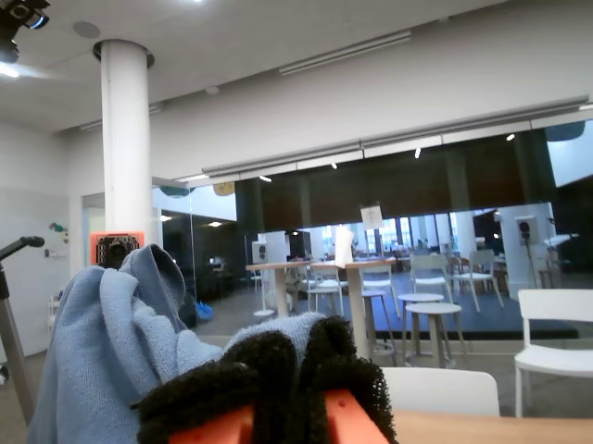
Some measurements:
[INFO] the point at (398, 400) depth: 89 centimeters.
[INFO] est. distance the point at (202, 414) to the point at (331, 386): 3 centimeters.
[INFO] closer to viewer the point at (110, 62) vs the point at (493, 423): The point at (493, 423).
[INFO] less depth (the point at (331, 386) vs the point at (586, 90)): The point at (331, 386).
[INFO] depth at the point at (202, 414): 7 centimeters.
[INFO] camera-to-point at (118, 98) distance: 235 centimeters.
